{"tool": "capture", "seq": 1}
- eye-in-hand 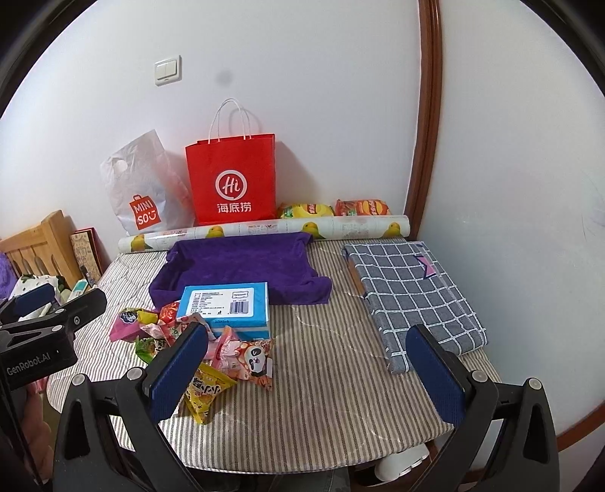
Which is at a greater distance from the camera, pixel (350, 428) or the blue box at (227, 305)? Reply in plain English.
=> Of the two, pixel (350, 428) and the blue box at (227, 305), the farther is the blue box at (227, 305).
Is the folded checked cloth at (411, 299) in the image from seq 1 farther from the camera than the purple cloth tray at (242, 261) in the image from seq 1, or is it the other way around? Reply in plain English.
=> Comparing the folded checked cloth at (411, 299) in the image from seq 1 with the purple cloth tray at (242, 261) in the image from seq 1, the object at greater depth is the purple cloth tray.
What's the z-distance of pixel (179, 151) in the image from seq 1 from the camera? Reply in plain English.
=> From where the picture was taken, pixel (179, 151) in the image from seq 1 is about 580 millimetres away.
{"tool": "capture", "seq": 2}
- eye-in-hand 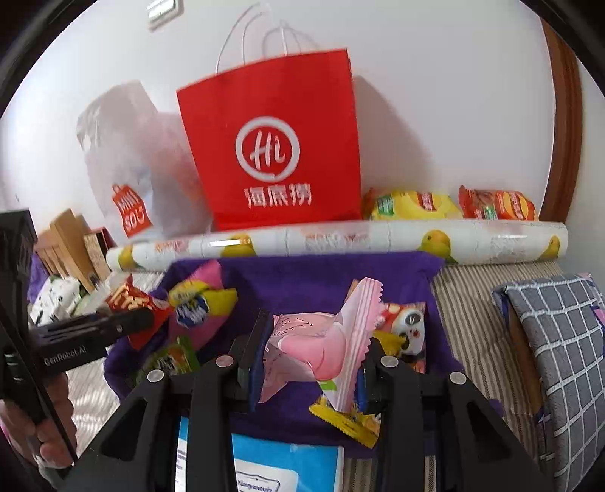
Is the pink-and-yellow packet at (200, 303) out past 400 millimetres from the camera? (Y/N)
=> N
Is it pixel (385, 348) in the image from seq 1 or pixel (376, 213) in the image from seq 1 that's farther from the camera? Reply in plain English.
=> Seen from the camera, of pixel (385, 348) in the image from seq 1 and pixel (376, 213) in the image from seq 1 the further one is pixel (376, 213) in the image from seq 1.
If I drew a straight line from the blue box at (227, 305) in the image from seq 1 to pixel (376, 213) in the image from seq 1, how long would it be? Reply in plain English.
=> Pixel (376, 213) in the image from seq 1 lies at a distance from the blue box at (227, 305) in the image from seq 1 of about 530 millimetres.
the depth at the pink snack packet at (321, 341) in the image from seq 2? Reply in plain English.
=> The pink snack packet at (321, 341) in the image from seq 2 appears at a camera distance of 92 millimetres.
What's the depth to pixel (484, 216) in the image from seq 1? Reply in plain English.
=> Pixel (484, 216) in the image from seq 1 is at a depth of 457 millimetres.
